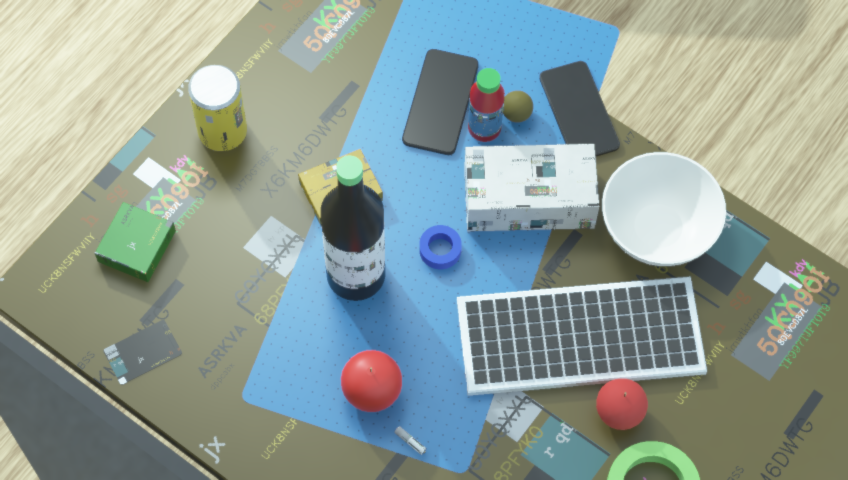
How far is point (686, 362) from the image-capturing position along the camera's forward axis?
7.417 feet

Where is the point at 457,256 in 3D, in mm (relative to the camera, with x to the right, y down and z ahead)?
(43, 21, 2319)

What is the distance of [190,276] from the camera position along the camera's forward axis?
2322mm

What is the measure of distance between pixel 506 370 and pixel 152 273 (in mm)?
472

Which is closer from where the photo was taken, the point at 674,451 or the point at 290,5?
the point at 674,451

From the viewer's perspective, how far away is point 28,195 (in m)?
3.216

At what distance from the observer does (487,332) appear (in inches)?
89.56

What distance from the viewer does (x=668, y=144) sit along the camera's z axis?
10.731 feet

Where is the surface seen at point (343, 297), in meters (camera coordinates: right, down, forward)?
(-0.103, 0.073, 2.308)

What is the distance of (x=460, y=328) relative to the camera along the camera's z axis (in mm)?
2283

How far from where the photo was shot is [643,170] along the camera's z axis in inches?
92.65

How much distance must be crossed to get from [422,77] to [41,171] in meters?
1.055

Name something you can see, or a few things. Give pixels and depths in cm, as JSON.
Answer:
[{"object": "can", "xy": [218, 107], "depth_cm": 228.9}, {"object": "phone", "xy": [440, 102], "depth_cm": 242.2}]

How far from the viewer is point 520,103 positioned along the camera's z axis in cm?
238.5

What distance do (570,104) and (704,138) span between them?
35.79 inches

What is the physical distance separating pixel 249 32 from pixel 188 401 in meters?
0.537

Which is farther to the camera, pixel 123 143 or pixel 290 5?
pixel 123 143
